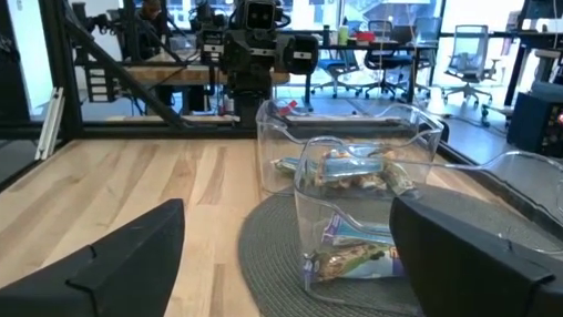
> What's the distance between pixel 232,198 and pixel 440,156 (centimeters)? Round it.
approx. 42 cm
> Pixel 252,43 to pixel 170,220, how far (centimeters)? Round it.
approx. 52 cm
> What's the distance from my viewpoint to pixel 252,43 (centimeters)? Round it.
approx. 57 cm
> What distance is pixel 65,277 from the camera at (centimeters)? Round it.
approx. 6 cm
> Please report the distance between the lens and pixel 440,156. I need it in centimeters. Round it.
approx. 70 cm
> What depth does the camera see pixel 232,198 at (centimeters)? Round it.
approx. 51 cm
